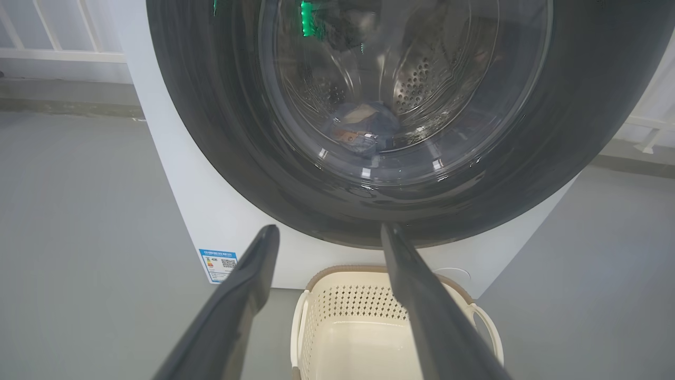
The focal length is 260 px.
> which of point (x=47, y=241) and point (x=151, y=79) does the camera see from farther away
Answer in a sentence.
Point (x=47, y=241), it's more distant.
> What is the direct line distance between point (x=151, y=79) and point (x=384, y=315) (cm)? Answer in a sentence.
They're about 52.9 cm apart.
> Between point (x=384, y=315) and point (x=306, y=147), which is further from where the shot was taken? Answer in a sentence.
Point (x=384, y=315) is further away.
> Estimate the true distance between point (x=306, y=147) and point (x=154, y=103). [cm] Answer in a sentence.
I get 18.1 cm.
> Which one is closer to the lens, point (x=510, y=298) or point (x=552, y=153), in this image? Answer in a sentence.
Point (x=552, y=153) is closest.
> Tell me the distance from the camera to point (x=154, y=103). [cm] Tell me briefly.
Around 29.2 cm.
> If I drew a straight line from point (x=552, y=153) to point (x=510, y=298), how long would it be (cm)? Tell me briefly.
Roughly 41.9 cm in a straight line.
